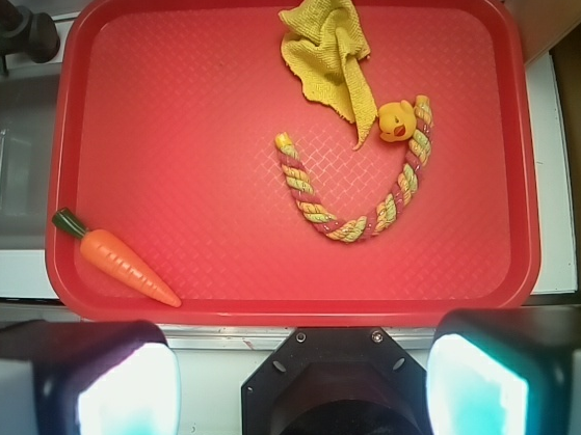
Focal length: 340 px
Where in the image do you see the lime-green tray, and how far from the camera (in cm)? There isn't a lime-green tray in this view.
What's the spatial distance between the spot at (14, 0) and the spot at (178, 78)? Tell me briefly. roughly 20.2 centimeters
Where in the image can you see a red tray? (181, 120)
